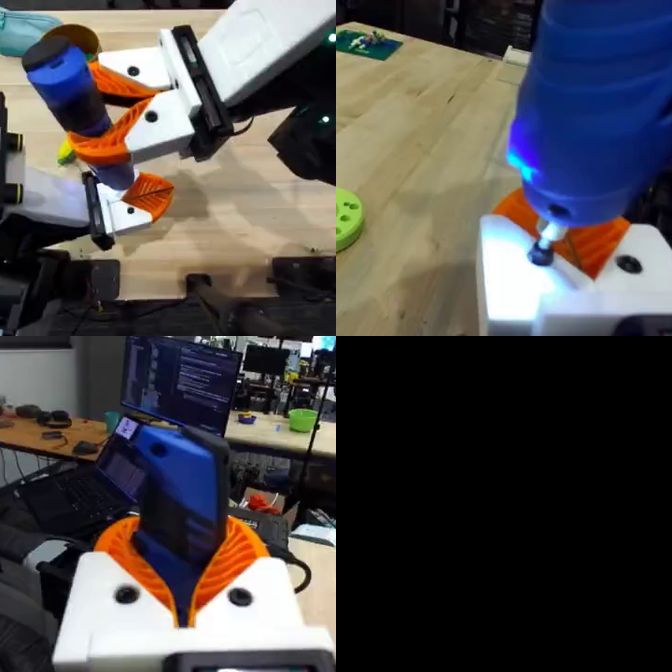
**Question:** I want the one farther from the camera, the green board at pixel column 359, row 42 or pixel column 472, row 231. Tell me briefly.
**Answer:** That's the green board at pixel column 359, row 42.

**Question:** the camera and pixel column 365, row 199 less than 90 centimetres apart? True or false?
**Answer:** True.

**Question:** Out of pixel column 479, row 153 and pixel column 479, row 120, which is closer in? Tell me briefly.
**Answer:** Closer: pixel column 479, row 153

